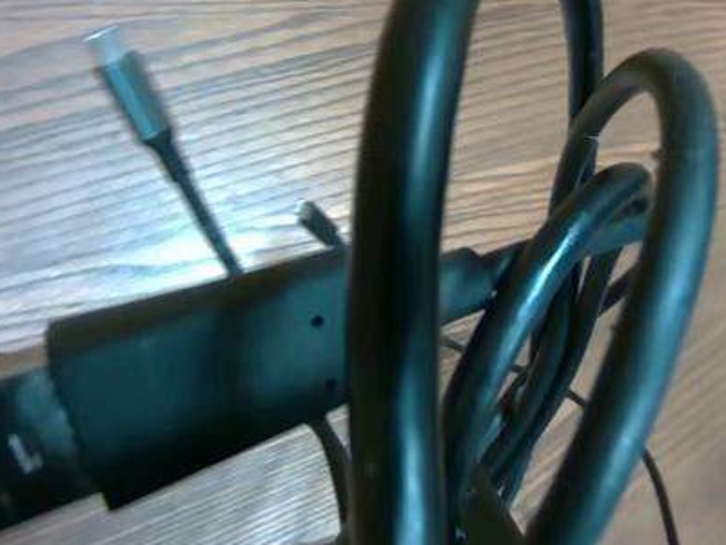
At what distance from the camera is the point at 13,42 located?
30.5 cm

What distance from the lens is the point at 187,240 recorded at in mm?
316

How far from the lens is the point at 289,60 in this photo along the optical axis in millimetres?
355

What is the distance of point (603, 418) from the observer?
0.059 metres

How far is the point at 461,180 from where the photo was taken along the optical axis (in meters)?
0.382

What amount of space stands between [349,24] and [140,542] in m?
0.308

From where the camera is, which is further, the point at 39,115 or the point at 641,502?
the point at 641,502

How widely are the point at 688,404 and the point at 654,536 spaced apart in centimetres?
10.0

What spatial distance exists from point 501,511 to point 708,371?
0.445 meters

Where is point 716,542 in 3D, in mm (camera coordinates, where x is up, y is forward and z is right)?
(-199, 403, 259)

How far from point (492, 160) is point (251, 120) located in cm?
16.0

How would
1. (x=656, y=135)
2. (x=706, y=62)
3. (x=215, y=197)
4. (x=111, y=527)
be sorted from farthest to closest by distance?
(x=706, y=62)
(x=656, y=135)
(x=215, y=197)
(x=111, y=527)

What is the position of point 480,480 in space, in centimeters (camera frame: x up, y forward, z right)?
(-2.8, 7.8, 1.6)

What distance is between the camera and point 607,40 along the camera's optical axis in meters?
0.458

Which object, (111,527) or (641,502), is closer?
(111,527)

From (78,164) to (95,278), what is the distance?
0.057 meters

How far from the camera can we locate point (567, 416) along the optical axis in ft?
1.228

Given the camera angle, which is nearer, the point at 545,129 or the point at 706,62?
the point at 545,129

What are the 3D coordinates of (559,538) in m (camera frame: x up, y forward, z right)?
(-0.027, 0.058, 0.020)

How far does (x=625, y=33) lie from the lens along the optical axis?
46.7 centimetres

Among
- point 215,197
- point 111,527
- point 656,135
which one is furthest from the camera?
point 656,135

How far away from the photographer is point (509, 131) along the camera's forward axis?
1.327 feet

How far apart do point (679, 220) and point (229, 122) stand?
304mm
